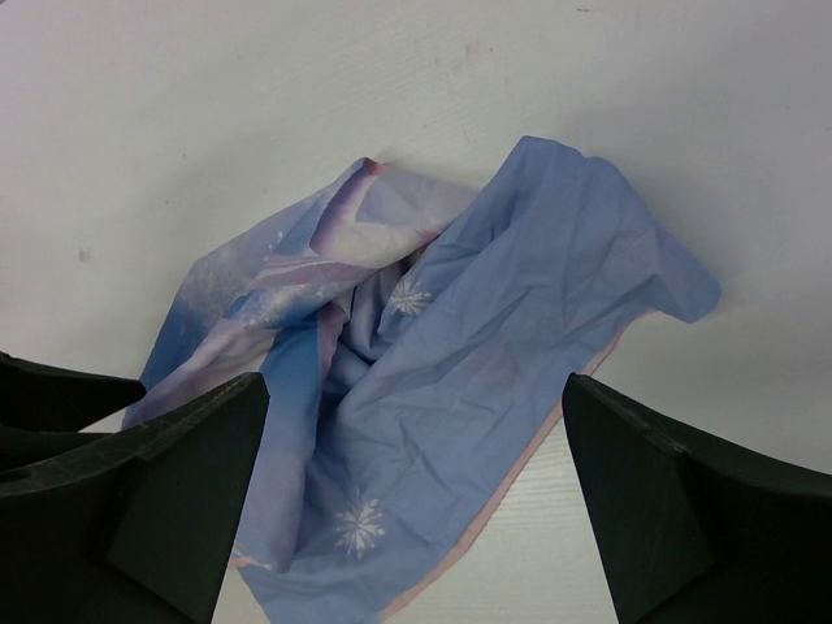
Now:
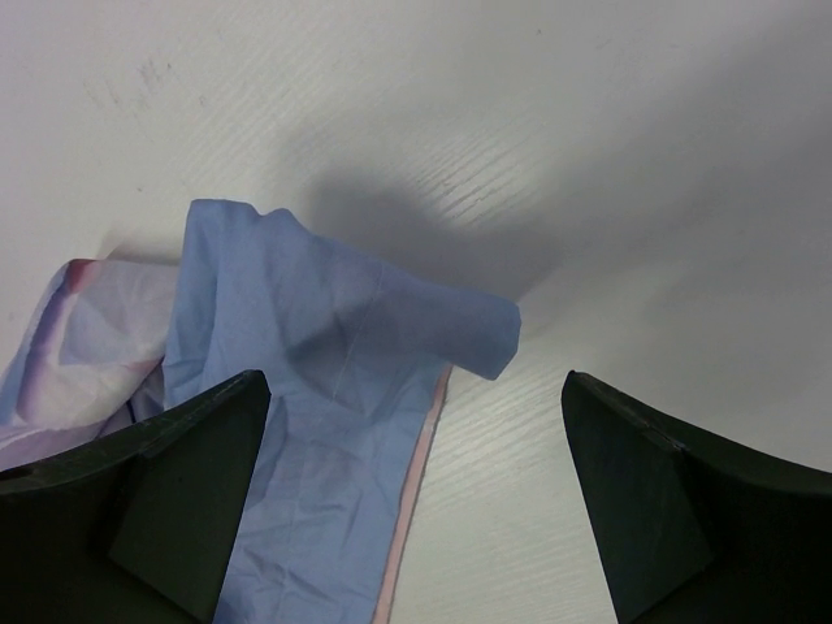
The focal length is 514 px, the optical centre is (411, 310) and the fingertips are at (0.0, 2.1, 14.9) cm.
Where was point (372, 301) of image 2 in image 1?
[645, 234]
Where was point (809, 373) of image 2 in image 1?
out of view
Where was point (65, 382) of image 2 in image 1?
[358, 234]
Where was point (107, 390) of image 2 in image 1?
[395, 245]
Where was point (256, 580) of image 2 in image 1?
[395, 450]
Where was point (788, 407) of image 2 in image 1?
out of view
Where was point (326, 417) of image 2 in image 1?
[537, 323]
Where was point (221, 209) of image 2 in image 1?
[553, 145]
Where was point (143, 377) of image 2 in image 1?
[421, 245]
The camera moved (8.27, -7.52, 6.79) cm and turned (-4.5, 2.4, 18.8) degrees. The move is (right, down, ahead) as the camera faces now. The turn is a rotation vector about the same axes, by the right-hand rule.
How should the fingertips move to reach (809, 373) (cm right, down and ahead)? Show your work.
Same point in image 1: out of view, so can't triangulate
Depth by eye ≈ 17.5 cm
Right of the camera ≈ 13.8 cm
Down from the camera ≈ 2.2 cm
From the fingertips = (right, down, depth) - fingertips = (13.8, 2.2, 17.5) - (0.0, 2.1, 14.9) = (13.8, 0.1, 2.6) cm
Would the fingertips close on that exact spot? no
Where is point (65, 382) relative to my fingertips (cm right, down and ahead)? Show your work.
Same point in image 1: (358, 234)
Lens distortion: small
Corrected for the turn = (358, 234) rotated by (4.5, -2.4, -18.8) degrees = (307, 218)
Disparity in x = 307 - 65 = 242 px
Pixels from centre = 307 - 411 = -104 px
Depth = (focal length · move right - pixels from centre · move ahead) / disparity = (514 · 8.27 - (-104) · 6.79) / 242 = (4250.78 - (-706.16)) / 242 = 4956.94 / 242 = 20.5 cm
Right of the camera ≈ -14.0 cm
Down from the camera ≈ 2.9 cm
From the fingertips = (right, down, depth) - fingertips = (-14.0, 2.9, 20.5) - (0.0, 2.1, 14.9) = (-14.0, 0.8, 5.6) cm
Would the fingertips close on that exact spot? no
